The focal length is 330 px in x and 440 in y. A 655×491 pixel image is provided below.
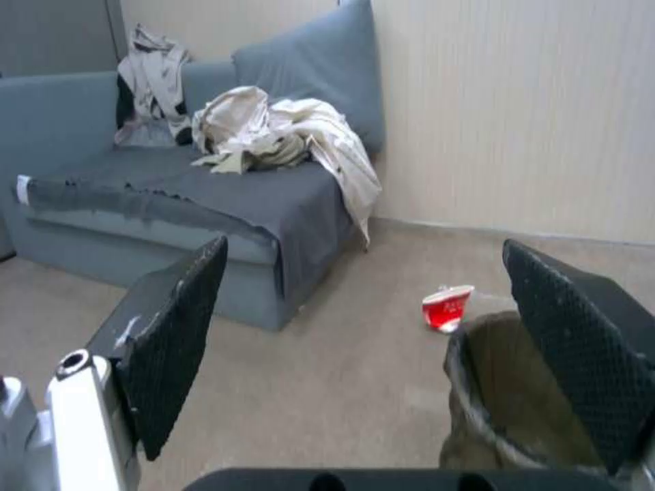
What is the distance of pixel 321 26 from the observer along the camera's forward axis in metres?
1.264

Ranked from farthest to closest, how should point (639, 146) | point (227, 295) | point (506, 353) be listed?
point (639, 146) → point (227, 295) → point (506, 353)

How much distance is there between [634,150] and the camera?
1173 millimetres

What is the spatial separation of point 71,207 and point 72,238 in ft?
0.432

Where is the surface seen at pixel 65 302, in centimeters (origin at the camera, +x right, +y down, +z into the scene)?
(-90.1, 13.0, 114.1)

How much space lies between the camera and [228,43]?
5.167 feet

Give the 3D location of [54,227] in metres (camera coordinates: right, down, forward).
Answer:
(-1.032, -0.070, 1.249)

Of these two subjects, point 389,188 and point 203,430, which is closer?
point 203,430

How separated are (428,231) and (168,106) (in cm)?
126.7

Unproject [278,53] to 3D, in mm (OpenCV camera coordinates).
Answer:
(-199, -600, 1346)

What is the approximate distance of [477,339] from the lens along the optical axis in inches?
20.11

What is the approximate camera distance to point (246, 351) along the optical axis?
90.6 cm

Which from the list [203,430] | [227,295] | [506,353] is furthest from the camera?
[227,295]

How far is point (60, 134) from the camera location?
1.432 meters

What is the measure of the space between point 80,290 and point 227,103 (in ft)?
2.410

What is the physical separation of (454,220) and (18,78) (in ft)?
6.004

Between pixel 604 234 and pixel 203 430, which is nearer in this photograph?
pixel 203 430

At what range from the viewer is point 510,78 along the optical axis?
1.226 m

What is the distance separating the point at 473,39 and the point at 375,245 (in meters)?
0.678

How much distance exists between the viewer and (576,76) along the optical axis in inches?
45.74

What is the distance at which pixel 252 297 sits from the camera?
938mm

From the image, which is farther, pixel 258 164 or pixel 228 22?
pixel 228 22

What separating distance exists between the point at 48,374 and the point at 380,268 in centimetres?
100.3
